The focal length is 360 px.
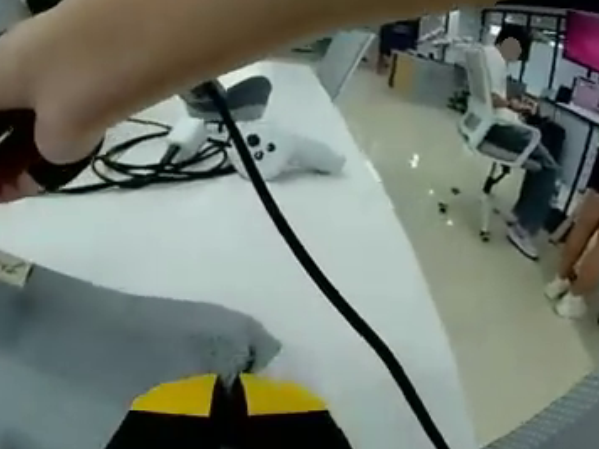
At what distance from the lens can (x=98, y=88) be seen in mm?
101

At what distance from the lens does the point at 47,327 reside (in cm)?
16.6

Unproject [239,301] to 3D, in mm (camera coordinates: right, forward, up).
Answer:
(-40, 240, -53)

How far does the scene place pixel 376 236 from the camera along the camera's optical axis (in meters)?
0.34

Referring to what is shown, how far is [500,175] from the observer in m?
2.02

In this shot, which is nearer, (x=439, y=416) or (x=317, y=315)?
(x=439, y=416)

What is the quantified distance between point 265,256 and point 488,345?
1.41 metres

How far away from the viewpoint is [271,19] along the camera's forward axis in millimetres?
100

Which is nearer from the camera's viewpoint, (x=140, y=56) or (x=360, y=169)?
(x=140, y=56)

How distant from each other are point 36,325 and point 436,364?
25.6 centimetres

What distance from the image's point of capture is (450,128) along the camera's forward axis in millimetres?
4099

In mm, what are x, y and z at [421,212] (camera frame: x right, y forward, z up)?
(784, 2194, 71)

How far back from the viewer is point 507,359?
124.1 centimetres

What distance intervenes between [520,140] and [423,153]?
1.54m

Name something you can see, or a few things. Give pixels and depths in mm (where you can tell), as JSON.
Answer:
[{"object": "white table", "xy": [204, 244], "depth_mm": 289}, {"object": "black cable", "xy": [328, 290]}, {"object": "small tag", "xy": [2, 261]}]

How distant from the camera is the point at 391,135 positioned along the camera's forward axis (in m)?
3.48

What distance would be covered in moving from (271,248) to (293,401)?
0.687 feet

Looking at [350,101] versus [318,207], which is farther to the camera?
[350,101]
